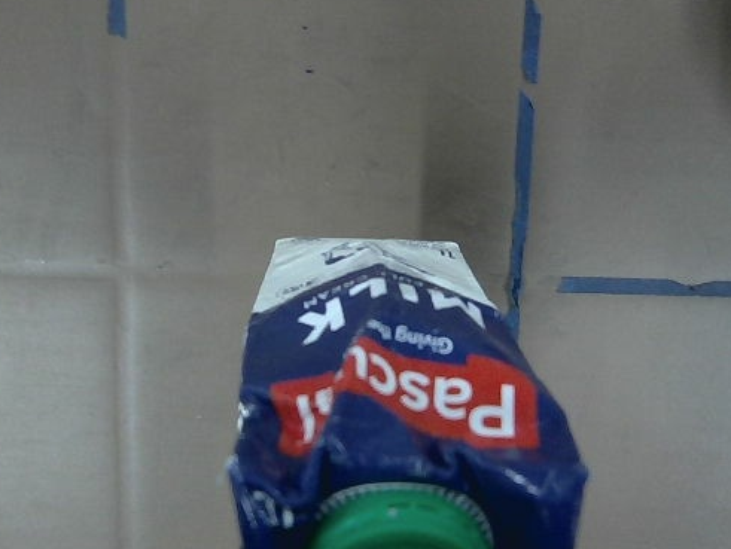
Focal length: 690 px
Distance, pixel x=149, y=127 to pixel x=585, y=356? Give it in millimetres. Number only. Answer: 301
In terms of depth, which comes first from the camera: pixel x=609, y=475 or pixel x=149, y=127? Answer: pixel x=149, y=127
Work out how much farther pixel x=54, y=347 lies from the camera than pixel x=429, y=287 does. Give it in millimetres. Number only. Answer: 226
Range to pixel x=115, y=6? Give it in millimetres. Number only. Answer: 382
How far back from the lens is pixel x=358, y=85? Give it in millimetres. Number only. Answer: 400
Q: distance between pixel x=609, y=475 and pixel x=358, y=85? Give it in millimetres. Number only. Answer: 297
